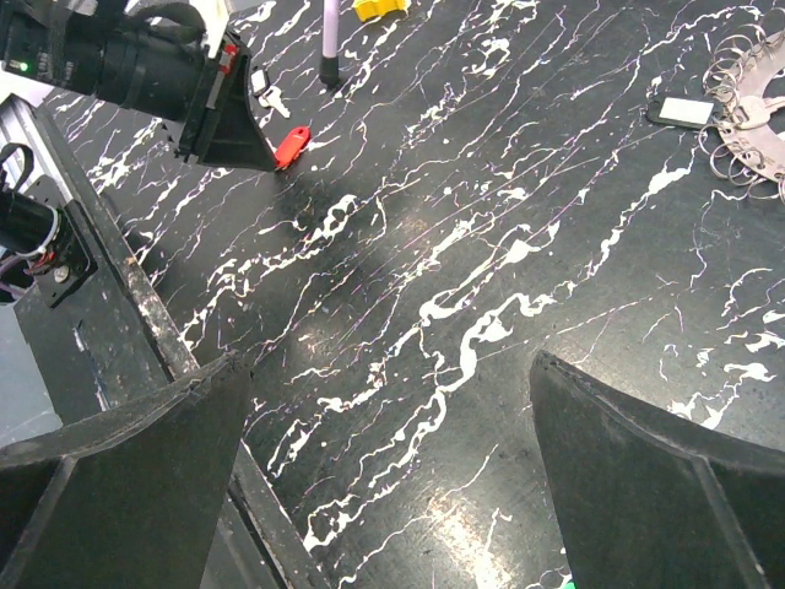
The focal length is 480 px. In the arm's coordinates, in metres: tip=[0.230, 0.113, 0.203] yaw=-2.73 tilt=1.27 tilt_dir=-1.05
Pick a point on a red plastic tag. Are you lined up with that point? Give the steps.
Red plastic tag: at (296, 141)
Spot straight below the gripper: (492, 434)
Offset right in the image ≈ -0.165 m
Offset up in the image ≈ 0.280 m
Image right, in the arm's axes = (cos(yaw), sin(yaw)) = (cos(-2.73), sin(-2.73)) = (-0.916, -0.400)
Image up, in the arm's axes = (-sin(yaw), cos(yaw)) = (0.400, -0.916)
Move = offset right · image right + offset up · image up = -0.165 · (-0.916, -0.400) + 0.280 · (0.400, -0.916) = (0.263, -0.190) m
Goal = tip + move = (0.230, 0.113) + (0.263, -0.190) = (0.493, -0.077) m
Distance to move = √(0.263² + (-0.190)²) = 0.324 m
Lined up (within 0.02 m)? 0.324 ≥ 0.02, so no
